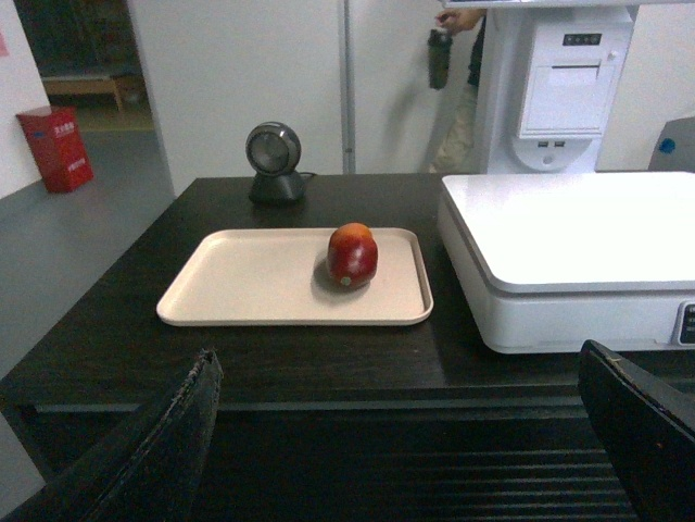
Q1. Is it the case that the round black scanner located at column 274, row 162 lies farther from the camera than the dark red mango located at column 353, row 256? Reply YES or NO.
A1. YES

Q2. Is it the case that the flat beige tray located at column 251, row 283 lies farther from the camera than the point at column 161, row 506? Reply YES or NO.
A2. YES

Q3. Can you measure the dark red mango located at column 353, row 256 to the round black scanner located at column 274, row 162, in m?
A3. 0.332 meters

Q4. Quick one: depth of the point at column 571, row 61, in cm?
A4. 57.1 centimeters

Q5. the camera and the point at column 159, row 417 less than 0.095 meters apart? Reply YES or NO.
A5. YES

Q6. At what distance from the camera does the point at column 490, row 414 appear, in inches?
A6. 15.5 inches

